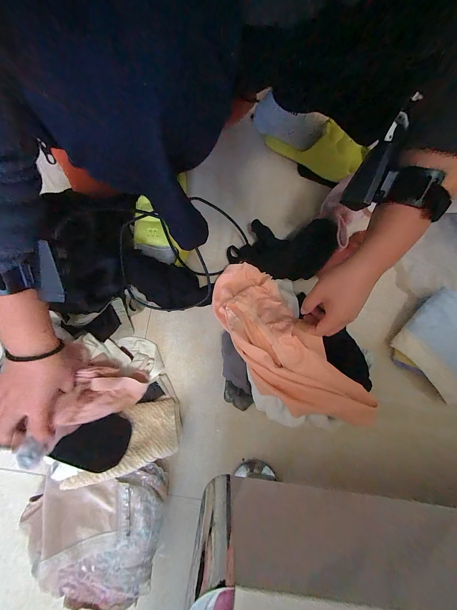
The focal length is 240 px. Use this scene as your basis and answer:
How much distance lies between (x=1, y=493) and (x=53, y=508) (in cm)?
17.9

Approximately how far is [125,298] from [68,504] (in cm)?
31.7

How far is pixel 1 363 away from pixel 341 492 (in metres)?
0.576

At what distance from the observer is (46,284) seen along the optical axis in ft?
0.854

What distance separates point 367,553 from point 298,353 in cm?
29.1

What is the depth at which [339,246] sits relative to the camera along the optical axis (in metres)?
0.456

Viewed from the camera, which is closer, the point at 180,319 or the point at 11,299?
the point at 11,299

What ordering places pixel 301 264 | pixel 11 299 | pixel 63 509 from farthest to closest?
pixel 301 264
pixel 63 509
pixel 11 299

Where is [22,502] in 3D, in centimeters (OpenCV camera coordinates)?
(-35.1, 33.5, 40.5)

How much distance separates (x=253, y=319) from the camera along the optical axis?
410 mm

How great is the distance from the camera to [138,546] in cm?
33.2

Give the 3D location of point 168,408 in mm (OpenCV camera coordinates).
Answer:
(-102, 176, 404)

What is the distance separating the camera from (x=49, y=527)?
31.7cm

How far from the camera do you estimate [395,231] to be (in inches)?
10.59

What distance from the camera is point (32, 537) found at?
1.107 feet

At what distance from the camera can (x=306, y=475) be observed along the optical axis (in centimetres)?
41.3

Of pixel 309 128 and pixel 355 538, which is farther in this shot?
pixel 309 128

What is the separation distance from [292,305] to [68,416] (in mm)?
396

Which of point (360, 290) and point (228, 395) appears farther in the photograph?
point (228, 395)

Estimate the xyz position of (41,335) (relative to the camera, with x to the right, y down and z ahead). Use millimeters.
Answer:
(-230, 38, 293)

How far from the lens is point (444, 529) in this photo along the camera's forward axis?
444mm

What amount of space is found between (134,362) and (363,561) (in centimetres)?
45.0

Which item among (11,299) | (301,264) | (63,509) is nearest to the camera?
(11,299)
